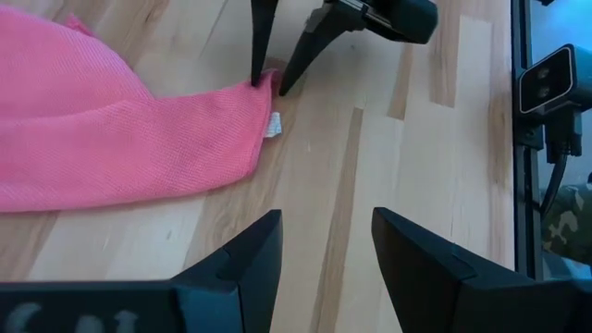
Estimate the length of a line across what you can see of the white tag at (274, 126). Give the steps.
Actual size ≈ 1.9 cm
Edge pixels: (271, 137), (279, 114)
Size in the image = √((279 - 271)² + (137 - 114)²) = 24 px
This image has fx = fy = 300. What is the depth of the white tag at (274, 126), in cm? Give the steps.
Distance from the camera = focal length · actual size / size in the image = 300 · 1.9 / 24 = 23.8 cm
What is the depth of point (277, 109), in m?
0.238
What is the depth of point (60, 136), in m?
0.196
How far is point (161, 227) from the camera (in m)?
0.199
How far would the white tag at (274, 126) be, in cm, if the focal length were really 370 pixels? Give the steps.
Distance from the camera = focal length · actual size / size in the image = 370 · 1.9 / 24 = 29.3 cm
